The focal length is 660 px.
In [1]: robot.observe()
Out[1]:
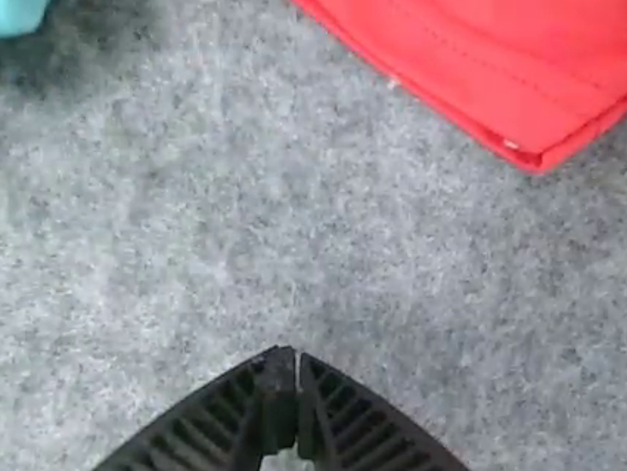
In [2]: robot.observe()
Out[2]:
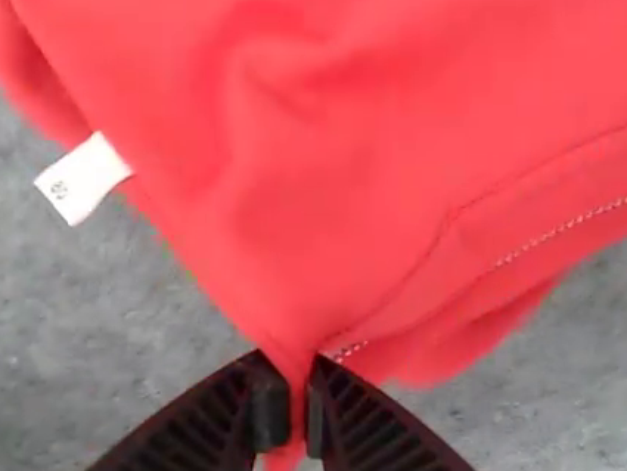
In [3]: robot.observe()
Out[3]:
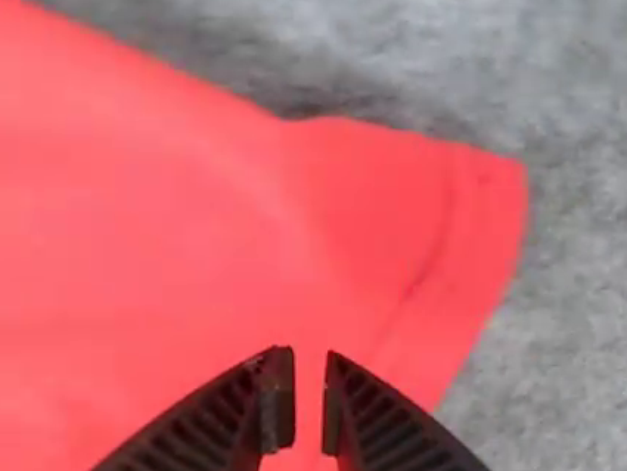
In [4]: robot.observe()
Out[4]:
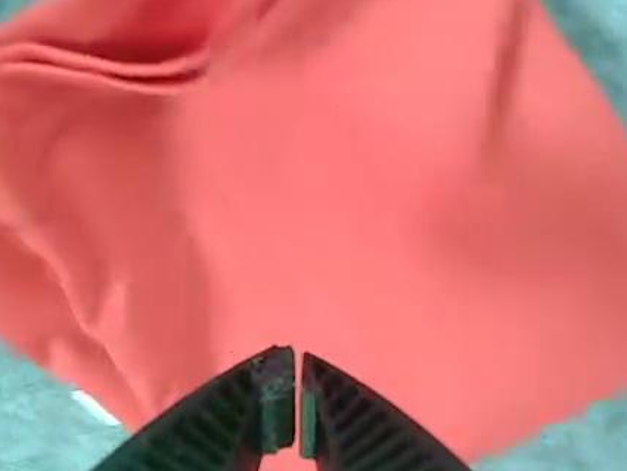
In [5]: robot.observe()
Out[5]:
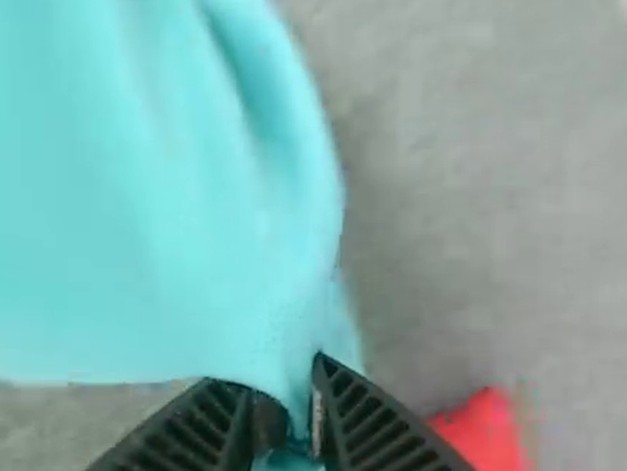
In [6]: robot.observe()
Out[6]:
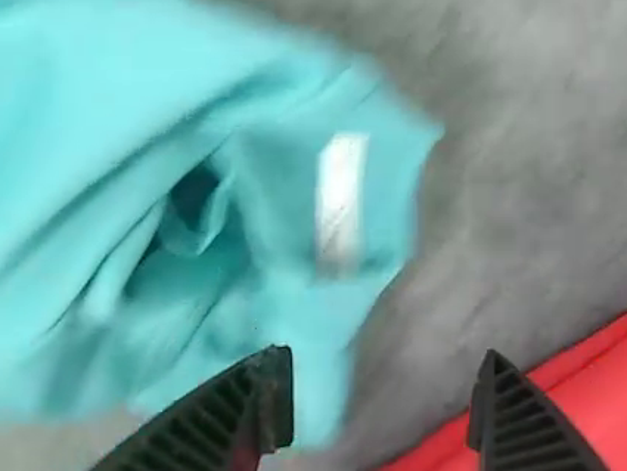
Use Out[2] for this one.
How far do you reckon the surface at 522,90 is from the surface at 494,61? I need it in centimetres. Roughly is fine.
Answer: 1 centimetre
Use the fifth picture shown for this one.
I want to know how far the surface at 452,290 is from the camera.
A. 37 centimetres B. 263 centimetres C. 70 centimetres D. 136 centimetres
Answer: A.
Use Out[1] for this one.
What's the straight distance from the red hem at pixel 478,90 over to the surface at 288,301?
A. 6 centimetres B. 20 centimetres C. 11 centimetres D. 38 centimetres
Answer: A.
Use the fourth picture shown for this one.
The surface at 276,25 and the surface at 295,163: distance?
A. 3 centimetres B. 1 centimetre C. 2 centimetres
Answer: A.
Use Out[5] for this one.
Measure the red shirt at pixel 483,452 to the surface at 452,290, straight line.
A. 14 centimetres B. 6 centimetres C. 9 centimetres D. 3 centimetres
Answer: C.
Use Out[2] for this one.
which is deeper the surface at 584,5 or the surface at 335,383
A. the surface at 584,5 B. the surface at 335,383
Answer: A.
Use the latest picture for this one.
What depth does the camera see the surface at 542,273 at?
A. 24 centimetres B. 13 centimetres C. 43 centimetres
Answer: A.
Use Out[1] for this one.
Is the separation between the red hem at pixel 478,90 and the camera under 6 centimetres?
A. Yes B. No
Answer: B.
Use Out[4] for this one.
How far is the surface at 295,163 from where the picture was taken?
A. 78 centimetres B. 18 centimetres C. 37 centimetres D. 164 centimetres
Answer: B.
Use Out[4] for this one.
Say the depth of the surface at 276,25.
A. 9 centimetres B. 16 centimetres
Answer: B.
